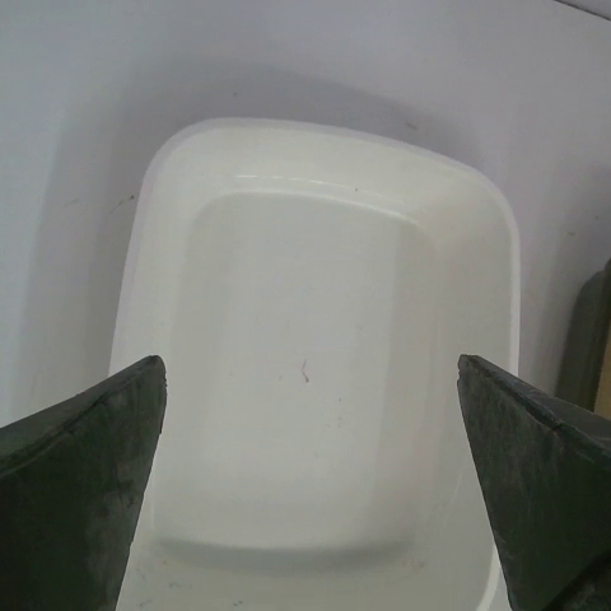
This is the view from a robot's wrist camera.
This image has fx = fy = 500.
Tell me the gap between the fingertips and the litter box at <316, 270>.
~269 millimeters
